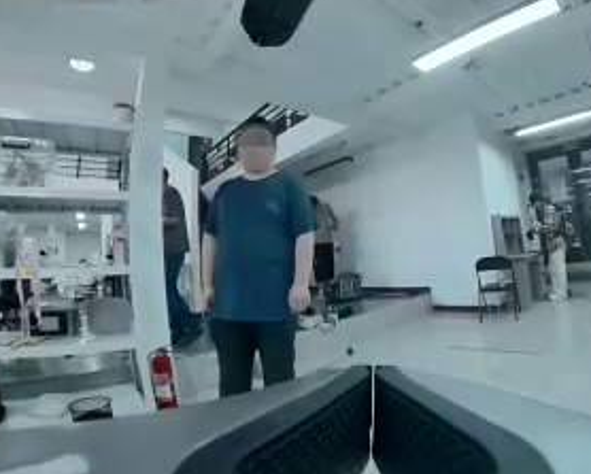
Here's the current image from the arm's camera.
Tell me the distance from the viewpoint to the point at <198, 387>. 261 cm
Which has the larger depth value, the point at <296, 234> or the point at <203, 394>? The point at <203, 394>
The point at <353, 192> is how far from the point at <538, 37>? 379 cm
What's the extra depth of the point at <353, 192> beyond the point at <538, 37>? 337 cm
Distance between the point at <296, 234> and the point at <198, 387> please 181 cm
